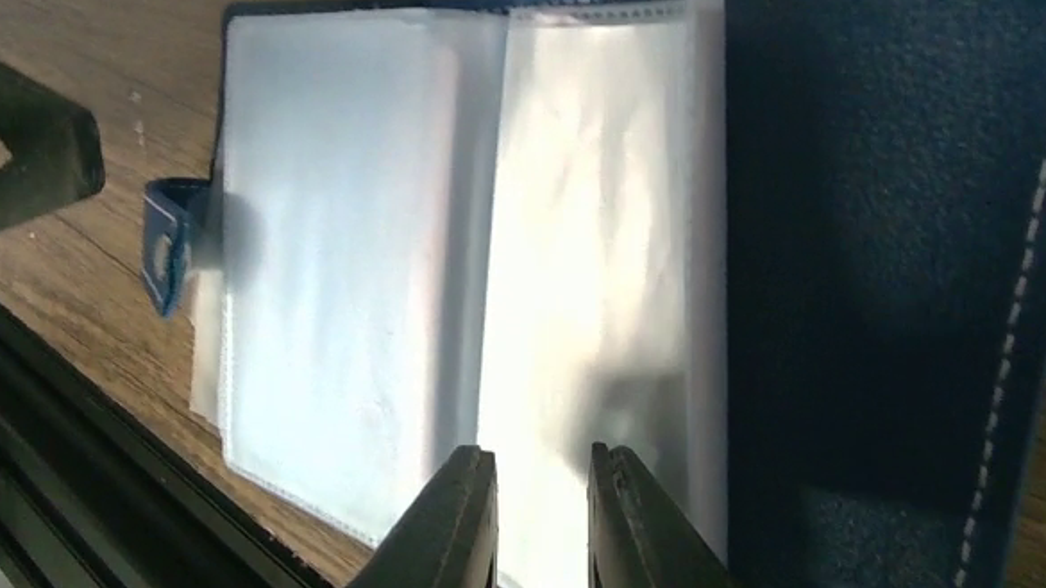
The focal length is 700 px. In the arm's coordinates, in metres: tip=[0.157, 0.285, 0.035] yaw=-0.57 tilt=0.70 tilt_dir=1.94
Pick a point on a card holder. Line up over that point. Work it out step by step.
Card holder: pixel (918, 93)
Spot straight below the gripper: (589, 461)
Offset right in the picture ≈ 0.042 m
Offset up in the picture ≈ 0.052 m
Picture right, in the arm's axes = (cos(yaw), sin(yaw)) = (cos(-0.57), sin(-0.57)) = (0.842, -0.540)
Picture up, in the arm's axes = (-sin(yaw), cos(yaw)) = (0.540, 0.842)
Move = offset right * picture right + offset up * picture up = 0.042 * (0.842, -0.540) + 0.052 * (0.540, 0.842) = (0.063, 0.021) m
Goal = tip + move = (0.157, 0.285) + (0.063, 0.021) = (0.220, 0.306) m
Length of the move = sqrt(0.063^2 + 0.021^2) = 0.066 m
Already lined up (within 0.02 m)? 0.066 >= 0.02, so no
